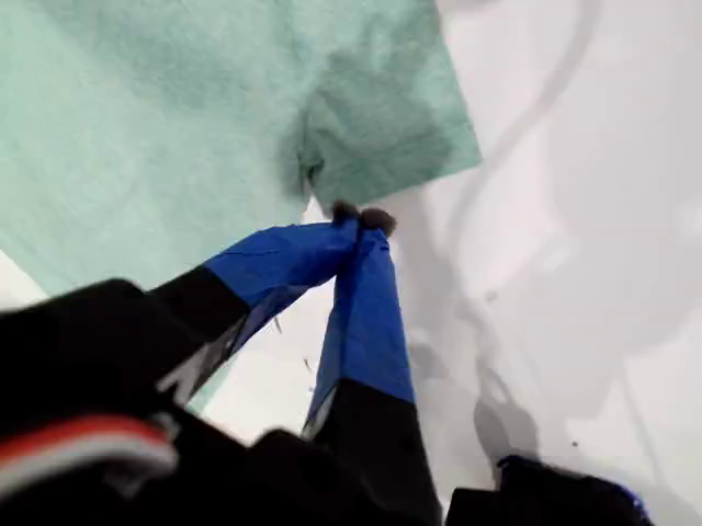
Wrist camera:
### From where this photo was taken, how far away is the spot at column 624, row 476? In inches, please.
The camera is 12.1 in from the spot at column 624, row 476.

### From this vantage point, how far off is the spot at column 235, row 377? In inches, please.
About 14.6 in from the camera.

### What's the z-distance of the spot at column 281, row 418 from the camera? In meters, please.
Its depth is about 0.372 m.

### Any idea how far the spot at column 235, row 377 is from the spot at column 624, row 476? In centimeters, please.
Around 24.6 cm.

